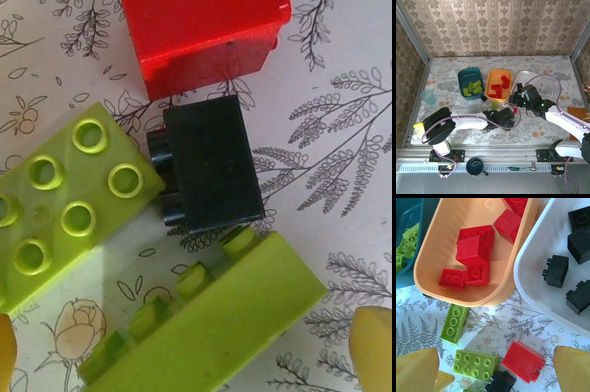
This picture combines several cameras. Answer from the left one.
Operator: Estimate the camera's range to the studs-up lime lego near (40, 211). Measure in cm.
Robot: About 10.4 centimeters.
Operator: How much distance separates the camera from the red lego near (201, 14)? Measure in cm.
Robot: About 9.9 centimeters.
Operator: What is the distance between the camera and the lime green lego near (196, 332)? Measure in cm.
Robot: About 9.2 centimeters.
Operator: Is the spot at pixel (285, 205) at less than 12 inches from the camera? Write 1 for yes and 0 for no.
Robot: 1
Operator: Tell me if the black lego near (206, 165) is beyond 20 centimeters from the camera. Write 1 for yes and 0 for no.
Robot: 0
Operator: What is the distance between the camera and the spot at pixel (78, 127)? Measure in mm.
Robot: About 104 millimeters.
